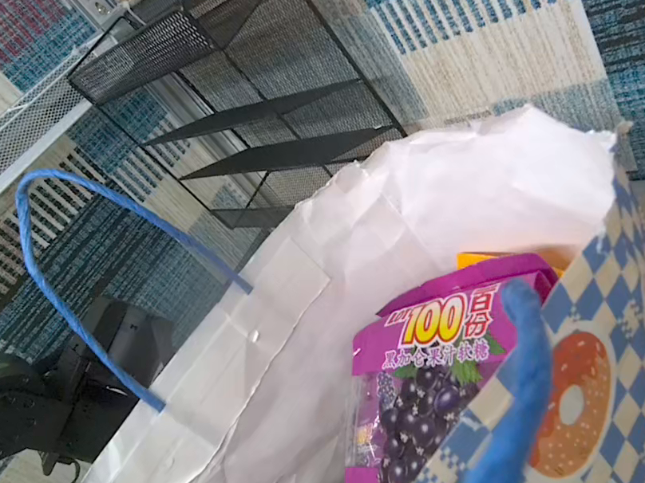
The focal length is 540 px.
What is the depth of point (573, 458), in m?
0.173
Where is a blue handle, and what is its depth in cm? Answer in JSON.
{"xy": [149, 399], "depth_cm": 29.6}
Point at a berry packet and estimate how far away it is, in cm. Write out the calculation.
Position in the image: (437, 343)
Opposite edges: (345, 462), (496, 257)
Size in the image = √((496 − 345)² + (462 − 257)²) = 255 px
Physical size ≈ 14.4 cm
Distance from the camera = focal length × physical size ÷ size in the image = 540 × 14.4 ÷ 255 = 30.5 cm
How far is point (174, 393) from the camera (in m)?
0.297
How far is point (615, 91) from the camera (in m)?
0.525
